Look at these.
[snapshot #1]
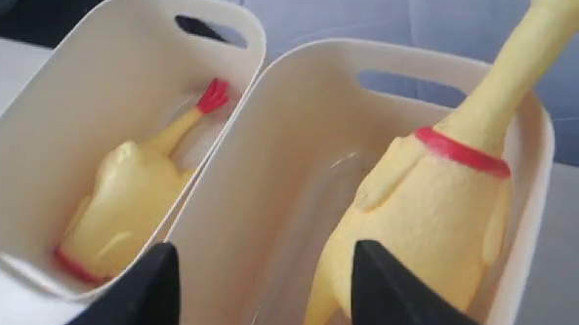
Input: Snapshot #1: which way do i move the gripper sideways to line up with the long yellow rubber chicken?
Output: right
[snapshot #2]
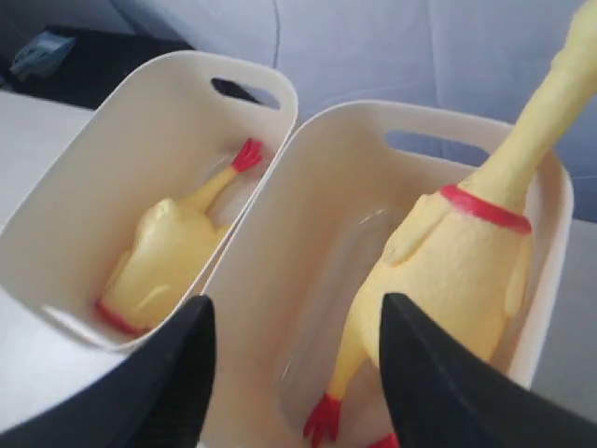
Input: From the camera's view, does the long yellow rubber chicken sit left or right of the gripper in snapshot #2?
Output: right
